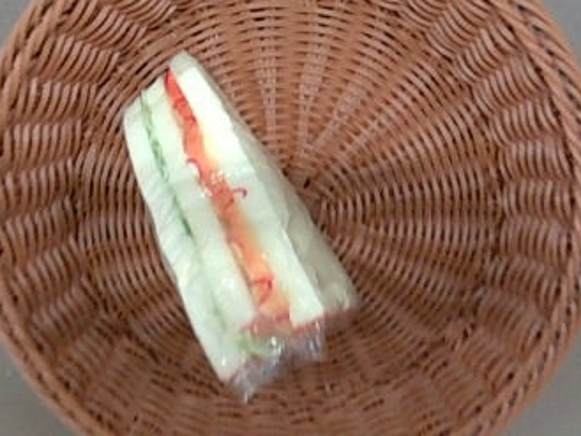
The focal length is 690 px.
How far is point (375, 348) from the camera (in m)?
0.37
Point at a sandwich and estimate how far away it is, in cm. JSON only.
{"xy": [232, 226], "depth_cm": 26.3}
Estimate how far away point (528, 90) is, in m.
0.31
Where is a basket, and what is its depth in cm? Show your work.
Pixel: (467, 101)
Endpoints: (16, 357), (554, 28)
Size in the image = sqrt((554 - 16)**2 + (357 - 28)**2) = 631 px
True size ~ 28.8 cm
Distance = focal length * true size / size in the image = 690 * 28.8 / 631 = 31.5 cm
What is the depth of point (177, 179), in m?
0.28
